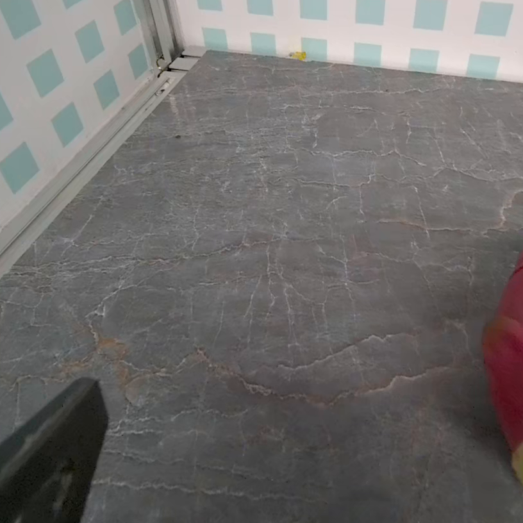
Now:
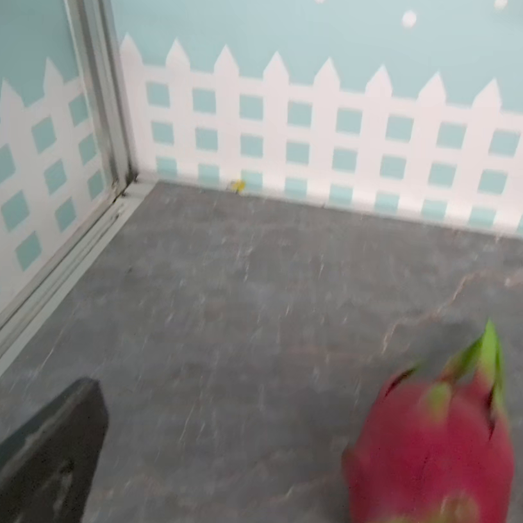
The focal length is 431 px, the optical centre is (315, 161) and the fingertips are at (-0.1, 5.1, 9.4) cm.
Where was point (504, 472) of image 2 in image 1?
out of view
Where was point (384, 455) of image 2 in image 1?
out of view
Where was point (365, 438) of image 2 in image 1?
[520, 311]
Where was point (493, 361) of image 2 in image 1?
out of view
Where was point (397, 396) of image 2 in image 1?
out of view
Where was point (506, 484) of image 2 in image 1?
out of view
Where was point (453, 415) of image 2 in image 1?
out of view
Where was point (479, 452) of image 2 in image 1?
out of view
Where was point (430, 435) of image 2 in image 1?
out of view
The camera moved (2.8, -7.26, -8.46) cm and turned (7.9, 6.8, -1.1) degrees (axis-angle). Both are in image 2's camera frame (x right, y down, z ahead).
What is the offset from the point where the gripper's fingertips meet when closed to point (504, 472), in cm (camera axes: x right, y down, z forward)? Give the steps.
Same point in image 1: out of view, so can't triangulate
Depth ≈ 23.1 cm
Right of the camera ≈ 10.2 cm
Down from the camera ≈ 15.7 cm
Offset = (right, down, depth) − fingertips = (10.2, 15.7, 23.1) − (-0.1, 5.1, 9.4) = (10.3, 10.6, 13.7) cm
Would closing now pinch that exact spot? no
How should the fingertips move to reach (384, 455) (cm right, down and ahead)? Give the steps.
Same point in image 1: out of view, so can't triangulate
Depth ≈ 22.8 cm
Right of the camera ≈ 3.6 cm
Down from the camera ≈ 14.6 cm
Offset = (right, down, depth) − fingertips = (3.6, 14.6, 22.8) − (-0.1, 5.1, 9.4) = (3.7, 9.5, 13.4) cm
Would closing now pinch that exact spot? no
